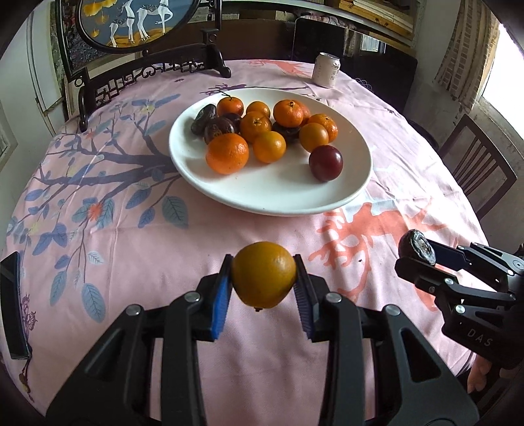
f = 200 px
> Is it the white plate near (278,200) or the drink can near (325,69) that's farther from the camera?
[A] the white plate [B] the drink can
B
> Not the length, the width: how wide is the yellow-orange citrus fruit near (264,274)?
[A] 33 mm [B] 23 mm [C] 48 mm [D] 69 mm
A
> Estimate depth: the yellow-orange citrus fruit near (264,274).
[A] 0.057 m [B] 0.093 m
B
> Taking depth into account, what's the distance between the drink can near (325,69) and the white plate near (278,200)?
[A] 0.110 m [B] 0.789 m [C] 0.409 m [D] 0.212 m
C
